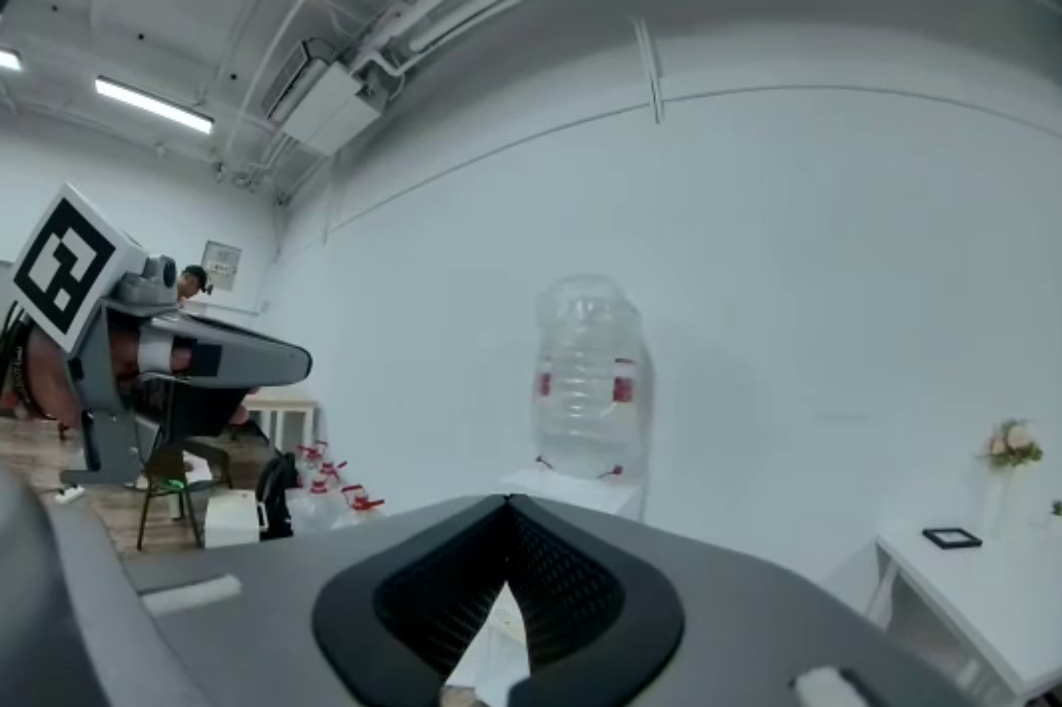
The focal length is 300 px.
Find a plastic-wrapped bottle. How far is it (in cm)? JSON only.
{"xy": [586, 389], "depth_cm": 65.8}
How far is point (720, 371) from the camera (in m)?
0.70
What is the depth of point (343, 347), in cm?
179.9
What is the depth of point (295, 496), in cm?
108.1
